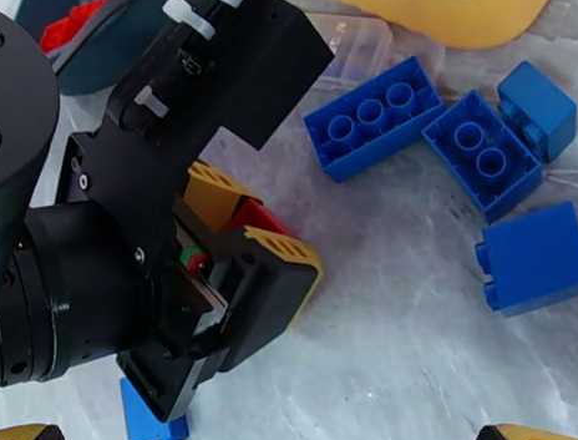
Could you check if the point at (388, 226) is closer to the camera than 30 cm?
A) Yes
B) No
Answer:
A
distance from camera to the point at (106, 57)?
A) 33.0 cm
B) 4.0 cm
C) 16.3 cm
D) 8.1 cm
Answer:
A
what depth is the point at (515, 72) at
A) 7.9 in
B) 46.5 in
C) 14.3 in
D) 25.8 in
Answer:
A
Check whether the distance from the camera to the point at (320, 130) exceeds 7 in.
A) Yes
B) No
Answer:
A
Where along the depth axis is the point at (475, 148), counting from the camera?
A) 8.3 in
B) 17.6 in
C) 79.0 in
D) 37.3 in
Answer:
A
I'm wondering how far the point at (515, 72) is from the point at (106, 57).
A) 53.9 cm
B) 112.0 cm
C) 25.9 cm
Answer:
C
